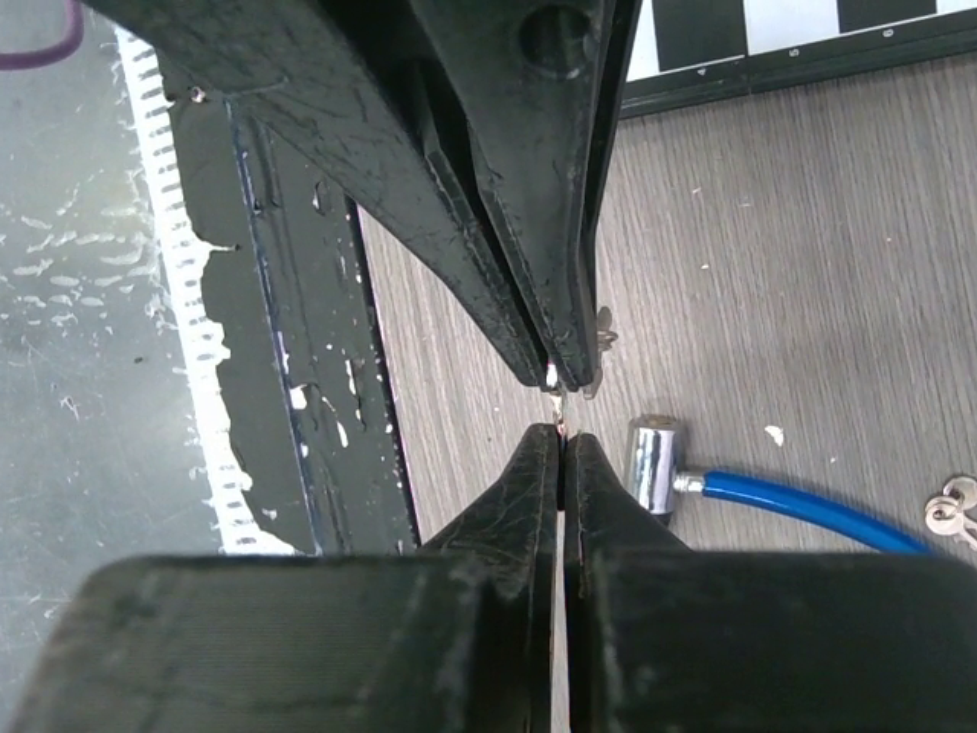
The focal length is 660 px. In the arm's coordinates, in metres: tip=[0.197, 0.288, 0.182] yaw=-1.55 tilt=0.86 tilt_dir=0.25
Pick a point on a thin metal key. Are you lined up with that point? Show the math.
Thin metal key: at (948, 523)
Spot straight below the gripper: (663, 386)
Offset right in the image: about 0.124 m
Offset up in the image: about -0.055 m
Image right, in the arm's axes = (cos(yaw), sin(yaw)) = (cos(-1.55), sin(-1.55)) = (0.021, -1.000)
Image up, in the arm's axes = (-sin(yaw), cos(yaw)) = (1.000, 0.021)
Move = offset right * image right + offset up * image up = 0.124 * (0.021, -1.000) + (-0.055) * (1.000, 0.021) = (-0.052, -0.125) m
Goal = tip + move = (0.197, 0.288) + (-0.052, -0.125) = (0.145, 0.163) m
Length of the move = sqrt((-0.052)^2 + (-0.125)^2) = 0.135 m
Lined up (within 0.02 m)? 0.135 >= 0.02, so no
